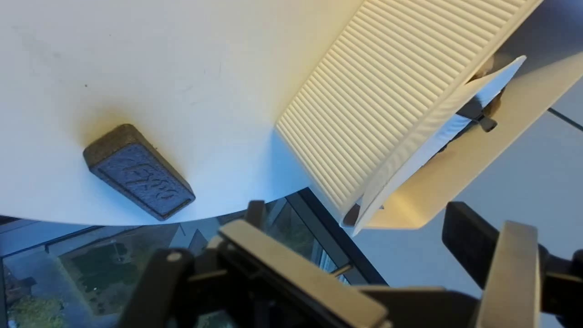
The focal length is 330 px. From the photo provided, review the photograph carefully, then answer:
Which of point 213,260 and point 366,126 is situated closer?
point 213,260

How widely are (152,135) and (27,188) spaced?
11.7 centimetres

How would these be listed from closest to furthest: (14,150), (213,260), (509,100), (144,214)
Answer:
(213,260) → (14,150) → (144,214) → (509,100)

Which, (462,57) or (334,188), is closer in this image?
(462,57)

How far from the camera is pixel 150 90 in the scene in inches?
12.02

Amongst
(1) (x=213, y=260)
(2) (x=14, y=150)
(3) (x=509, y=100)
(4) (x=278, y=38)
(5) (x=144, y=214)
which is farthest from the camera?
(3) (x=509, y=100)

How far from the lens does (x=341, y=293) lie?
0.082m

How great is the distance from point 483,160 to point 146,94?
493mm

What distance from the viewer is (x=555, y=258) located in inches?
4.65

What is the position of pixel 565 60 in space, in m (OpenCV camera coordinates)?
(0.396, -0.154, 0.487)

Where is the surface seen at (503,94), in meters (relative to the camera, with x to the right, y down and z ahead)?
(0.335, -0.115, 0.534)

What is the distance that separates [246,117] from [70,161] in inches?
7.13

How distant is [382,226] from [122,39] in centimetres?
36.9

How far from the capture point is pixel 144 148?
1.026 ft

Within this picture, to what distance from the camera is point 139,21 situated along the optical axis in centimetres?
26.1

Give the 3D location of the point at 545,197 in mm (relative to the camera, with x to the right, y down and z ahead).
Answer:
(666, 85, 883)

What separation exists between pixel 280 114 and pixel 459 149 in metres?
0.323

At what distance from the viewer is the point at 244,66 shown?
345 millimetres

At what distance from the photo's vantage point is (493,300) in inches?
3.15

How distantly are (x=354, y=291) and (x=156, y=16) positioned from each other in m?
0.266

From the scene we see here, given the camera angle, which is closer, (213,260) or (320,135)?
(213,260)

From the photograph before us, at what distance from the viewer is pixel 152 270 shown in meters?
0.095

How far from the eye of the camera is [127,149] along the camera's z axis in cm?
30.2
